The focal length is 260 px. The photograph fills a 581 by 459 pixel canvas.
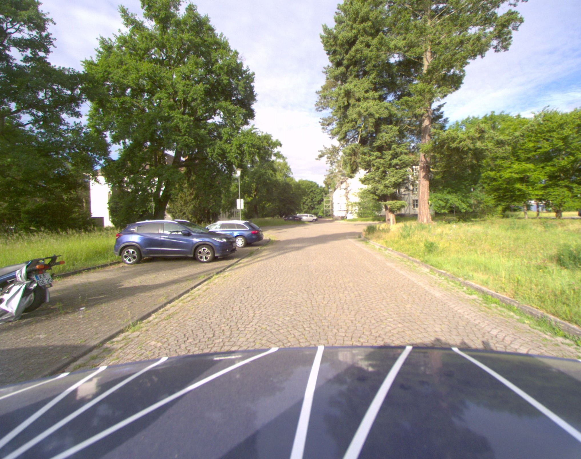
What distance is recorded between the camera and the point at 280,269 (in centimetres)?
850

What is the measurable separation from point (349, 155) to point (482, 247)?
14.1 metres

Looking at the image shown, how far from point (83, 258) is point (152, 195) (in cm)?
1876

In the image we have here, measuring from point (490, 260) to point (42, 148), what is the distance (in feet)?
88.3

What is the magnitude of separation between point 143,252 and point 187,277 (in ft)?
9.33

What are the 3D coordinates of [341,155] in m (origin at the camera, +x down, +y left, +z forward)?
(-7.15, -5.08, 24.52)

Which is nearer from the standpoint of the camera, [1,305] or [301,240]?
[1,305]

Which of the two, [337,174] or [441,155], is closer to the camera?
[441,155]

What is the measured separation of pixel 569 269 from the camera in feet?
15.9

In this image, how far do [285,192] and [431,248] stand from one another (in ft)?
237

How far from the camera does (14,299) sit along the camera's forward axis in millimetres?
4908

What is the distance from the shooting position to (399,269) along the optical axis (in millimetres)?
7624

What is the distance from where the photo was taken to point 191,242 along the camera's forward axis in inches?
392

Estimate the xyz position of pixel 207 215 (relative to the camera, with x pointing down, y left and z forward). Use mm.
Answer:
(-2683, 14923, 50412)

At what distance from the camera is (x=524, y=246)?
25.7ft

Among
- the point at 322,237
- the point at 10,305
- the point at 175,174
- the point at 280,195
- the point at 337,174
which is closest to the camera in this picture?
the point at 10,305

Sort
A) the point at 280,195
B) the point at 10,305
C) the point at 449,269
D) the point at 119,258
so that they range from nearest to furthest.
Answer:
1. the point at 10,305
2. the point at 449,269
3. the point at 119,258
4. the point at 280,195

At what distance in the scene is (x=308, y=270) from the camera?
811 centimetres

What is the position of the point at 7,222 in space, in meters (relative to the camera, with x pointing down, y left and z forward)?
(-0.77, 26.08, 27.89)

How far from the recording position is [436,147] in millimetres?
16625

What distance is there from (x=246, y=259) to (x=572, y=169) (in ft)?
103

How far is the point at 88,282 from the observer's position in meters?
8.33

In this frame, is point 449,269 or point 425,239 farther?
point 425,239
